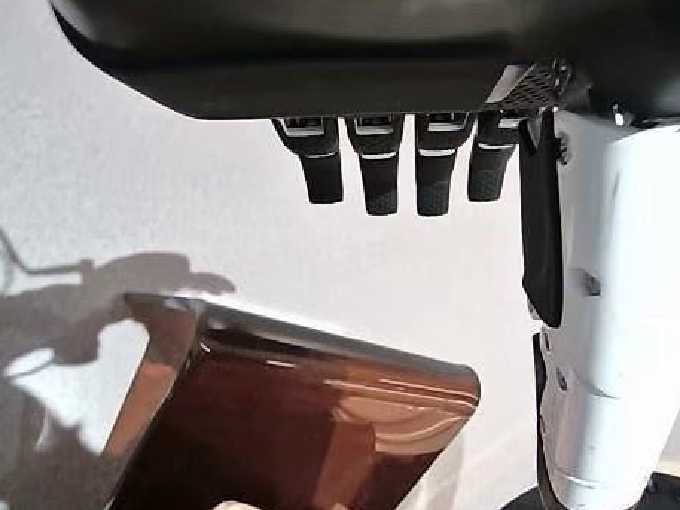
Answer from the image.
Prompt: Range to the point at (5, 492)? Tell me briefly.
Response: It's about 52.4 centimetres away.

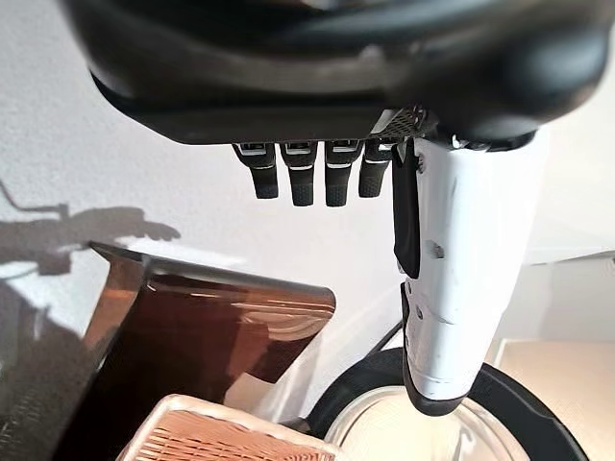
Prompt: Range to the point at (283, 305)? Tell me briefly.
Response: It's about 37.9 centimetres away.

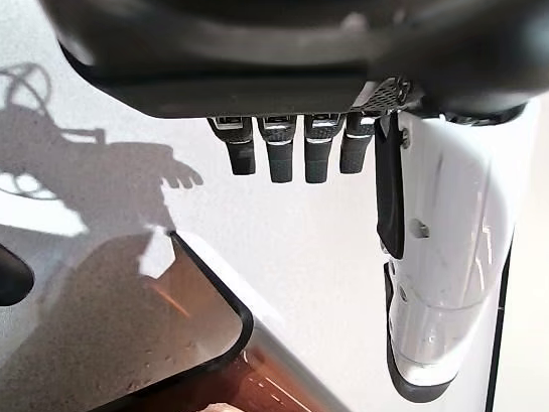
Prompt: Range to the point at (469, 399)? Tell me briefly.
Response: It's about 112.5 centimetres away.

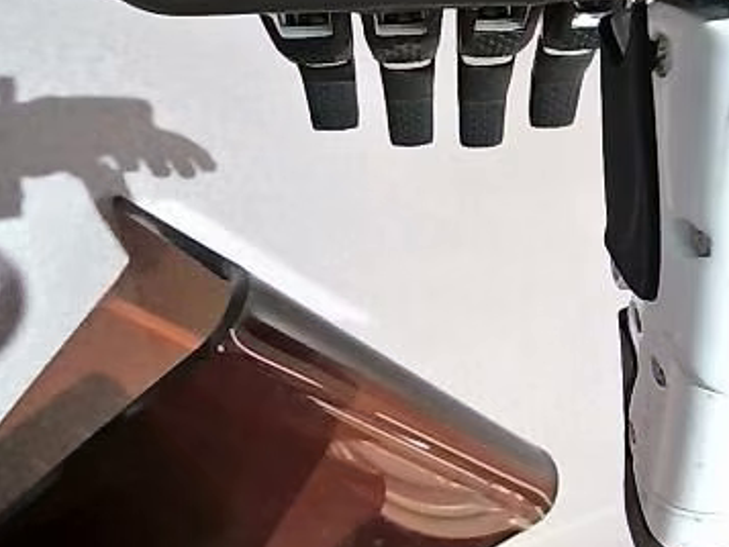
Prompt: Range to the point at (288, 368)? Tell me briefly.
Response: It's about 31.2 centimetres away.

